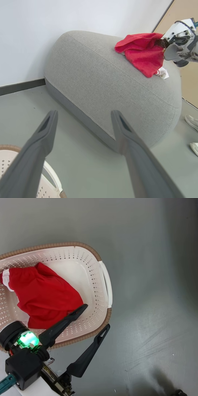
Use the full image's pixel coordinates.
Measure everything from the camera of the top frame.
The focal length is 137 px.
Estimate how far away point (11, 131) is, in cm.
47.2
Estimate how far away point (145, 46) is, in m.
0.426
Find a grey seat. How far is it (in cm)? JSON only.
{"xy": [103, 79], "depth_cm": 45.6}
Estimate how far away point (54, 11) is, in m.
0.495
